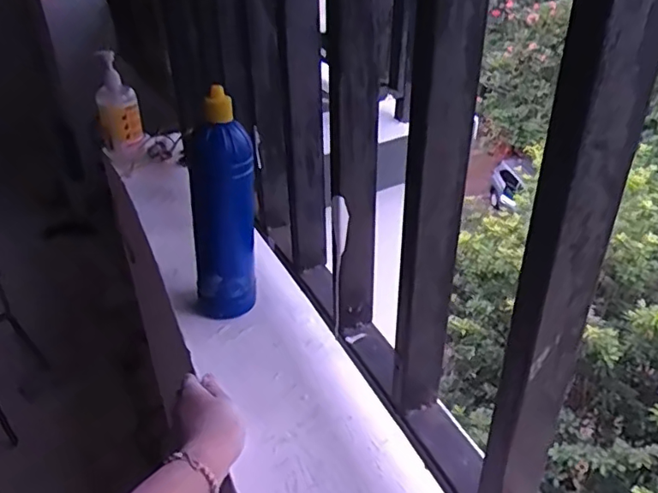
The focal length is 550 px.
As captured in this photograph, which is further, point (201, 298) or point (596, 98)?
point (201, 298)

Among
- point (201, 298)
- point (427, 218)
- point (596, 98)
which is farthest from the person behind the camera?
point (201, 298)

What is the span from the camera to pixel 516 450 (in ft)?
1.085

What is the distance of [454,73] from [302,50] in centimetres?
24.9

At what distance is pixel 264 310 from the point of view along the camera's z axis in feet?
2.372

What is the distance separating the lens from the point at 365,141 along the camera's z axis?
0.460 metres

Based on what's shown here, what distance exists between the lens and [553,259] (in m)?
0.256

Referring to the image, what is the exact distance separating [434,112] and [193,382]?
1.295 feet

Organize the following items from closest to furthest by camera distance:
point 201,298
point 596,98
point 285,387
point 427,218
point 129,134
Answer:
point 596,98
point 427,218
point 285,387
point 201,298
point 129,134

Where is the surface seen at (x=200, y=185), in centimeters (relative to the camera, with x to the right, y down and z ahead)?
(-14.8, -7.0, 63.4)

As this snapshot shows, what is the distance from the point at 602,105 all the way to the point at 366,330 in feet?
1.235

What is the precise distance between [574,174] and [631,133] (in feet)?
0.101

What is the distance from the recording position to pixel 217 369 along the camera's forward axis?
600 millimetres

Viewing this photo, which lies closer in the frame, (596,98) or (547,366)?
(596,98)

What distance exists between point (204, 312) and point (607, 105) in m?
0.564

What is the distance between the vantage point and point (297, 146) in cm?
57.8

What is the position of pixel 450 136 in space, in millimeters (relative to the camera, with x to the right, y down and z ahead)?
(74, -68, 339)

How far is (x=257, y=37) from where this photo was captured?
633 millimetres

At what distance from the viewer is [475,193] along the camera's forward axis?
54.4 centimetres

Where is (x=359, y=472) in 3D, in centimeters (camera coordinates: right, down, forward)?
(2.8, 20.7, 50.5)

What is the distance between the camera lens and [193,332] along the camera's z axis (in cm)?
67.1

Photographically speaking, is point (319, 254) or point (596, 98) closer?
point (596, 98)

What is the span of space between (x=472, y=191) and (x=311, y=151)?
0.171m
